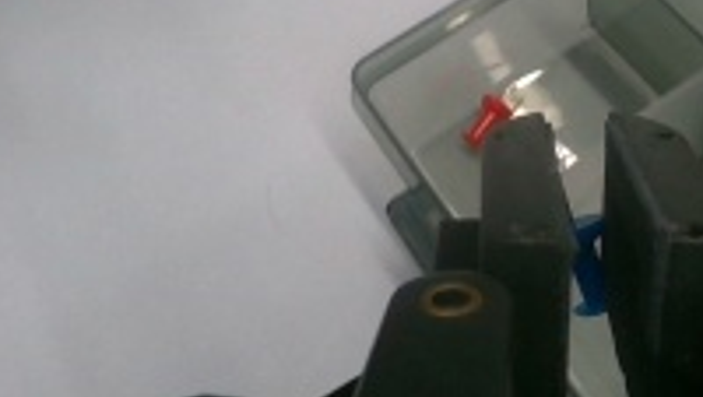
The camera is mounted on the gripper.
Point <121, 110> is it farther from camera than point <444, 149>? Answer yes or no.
Yes.

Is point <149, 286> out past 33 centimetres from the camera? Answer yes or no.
No.

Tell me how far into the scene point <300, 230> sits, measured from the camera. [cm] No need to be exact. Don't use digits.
Twenty centimetres.

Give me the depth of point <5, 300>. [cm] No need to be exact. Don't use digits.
Twenty-two centimetres.

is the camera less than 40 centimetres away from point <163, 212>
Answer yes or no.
Yes.

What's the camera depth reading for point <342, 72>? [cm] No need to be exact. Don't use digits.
Twenty-two centimetres.

